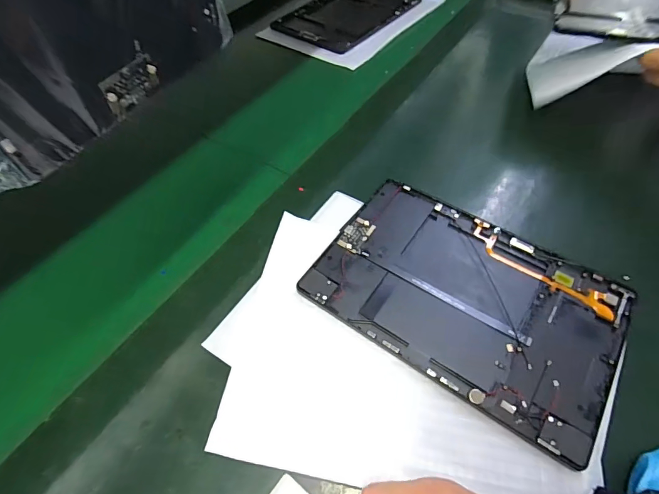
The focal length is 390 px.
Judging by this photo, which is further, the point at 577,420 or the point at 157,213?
the point at 157,213

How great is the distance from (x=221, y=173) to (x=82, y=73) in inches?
8.77

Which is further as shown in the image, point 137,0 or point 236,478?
point 236,478

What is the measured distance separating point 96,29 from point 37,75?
3.9cm

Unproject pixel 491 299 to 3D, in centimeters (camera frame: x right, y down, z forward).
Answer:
(13.3, 4.3, 31.7)

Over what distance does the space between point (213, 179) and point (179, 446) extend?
26.1cm

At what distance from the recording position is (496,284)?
323 millimetres

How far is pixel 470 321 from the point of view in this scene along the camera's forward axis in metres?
0.310

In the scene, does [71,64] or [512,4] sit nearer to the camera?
[71,64]

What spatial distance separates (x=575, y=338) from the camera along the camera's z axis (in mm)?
298

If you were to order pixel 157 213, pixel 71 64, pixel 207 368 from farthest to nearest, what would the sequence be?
pixel 157 213 > pixel 207 368 > pixel 71 64

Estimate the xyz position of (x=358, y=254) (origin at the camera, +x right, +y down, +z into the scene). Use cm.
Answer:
(2.7, 0.7, 34.9)

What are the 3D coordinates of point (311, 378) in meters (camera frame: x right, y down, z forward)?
(-0.013, 0.098, 0.292)

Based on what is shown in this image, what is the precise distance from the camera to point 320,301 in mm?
324

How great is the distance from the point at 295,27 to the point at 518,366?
0.611 m

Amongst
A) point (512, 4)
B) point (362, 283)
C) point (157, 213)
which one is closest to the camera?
point (362, 283)

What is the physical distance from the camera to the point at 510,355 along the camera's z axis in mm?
292

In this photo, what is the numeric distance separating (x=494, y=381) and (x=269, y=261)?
0.200 m

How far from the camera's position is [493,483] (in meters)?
0.249

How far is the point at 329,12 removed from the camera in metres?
0.678

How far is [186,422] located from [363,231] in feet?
0.689

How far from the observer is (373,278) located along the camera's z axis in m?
0.337

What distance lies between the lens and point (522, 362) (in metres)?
0.288
